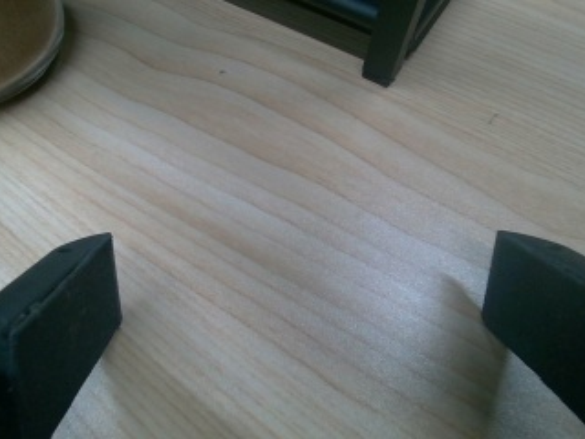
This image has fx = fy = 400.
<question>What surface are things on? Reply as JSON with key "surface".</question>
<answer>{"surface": "light wood-grain surface"}</answer>
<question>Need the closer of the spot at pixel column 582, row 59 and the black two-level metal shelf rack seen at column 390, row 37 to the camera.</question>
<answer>the black two-level metal shelf rack seen at column 390, row 37</answer>
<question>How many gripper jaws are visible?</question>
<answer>Two jaws</answer>
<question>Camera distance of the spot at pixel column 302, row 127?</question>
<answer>16.5 cm</answer>
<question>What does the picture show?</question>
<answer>A gripper's two dark jaws are over a light wood-grain surface, with part of a black frame at the top and part of a round brown object at the top left.</answer>
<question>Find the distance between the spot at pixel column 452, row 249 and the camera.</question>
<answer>14.4 cm</answer>
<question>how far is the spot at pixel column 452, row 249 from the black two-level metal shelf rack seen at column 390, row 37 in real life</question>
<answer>8.3 cm</answer>
